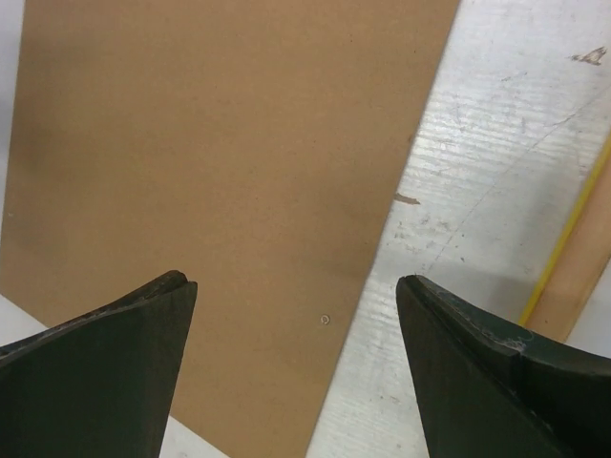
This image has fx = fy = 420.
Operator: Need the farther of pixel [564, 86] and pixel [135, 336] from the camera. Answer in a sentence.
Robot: Out of pixel [564, 86] and pixel [135, 336], the one further from the camera is pixel [564, 86].
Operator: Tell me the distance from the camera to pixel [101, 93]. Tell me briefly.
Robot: The distance between the lens and pixel [101, 93] is 10.9 in.
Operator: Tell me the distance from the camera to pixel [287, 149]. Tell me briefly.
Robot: The picture puts pixel [287, 149] at a depth of 8.8 in.
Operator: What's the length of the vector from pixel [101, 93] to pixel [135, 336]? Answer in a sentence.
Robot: The direct distance between pixel [101, 93] and pixel [135, 336] works out to 9.2 in.
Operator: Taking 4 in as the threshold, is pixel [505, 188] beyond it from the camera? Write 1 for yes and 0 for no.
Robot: 1
